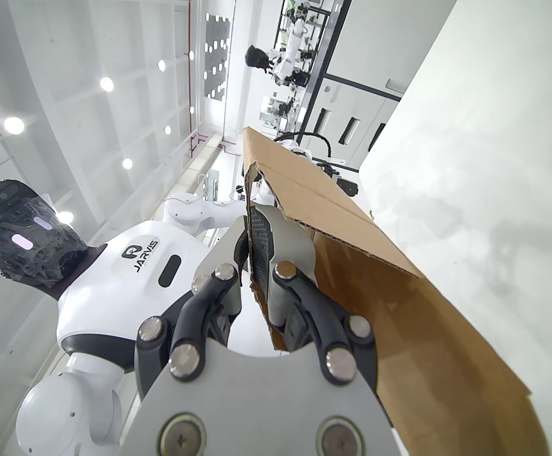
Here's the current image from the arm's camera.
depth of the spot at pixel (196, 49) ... 533.5 centimetres
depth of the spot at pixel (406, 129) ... 50.1 centimetres
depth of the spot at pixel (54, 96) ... 288.8 centimetres
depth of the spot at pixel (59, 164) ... 324.4 centimetres
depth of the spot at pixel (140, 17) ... 376.1 centimetres
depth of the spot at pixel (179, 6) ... 453.6 centimetres
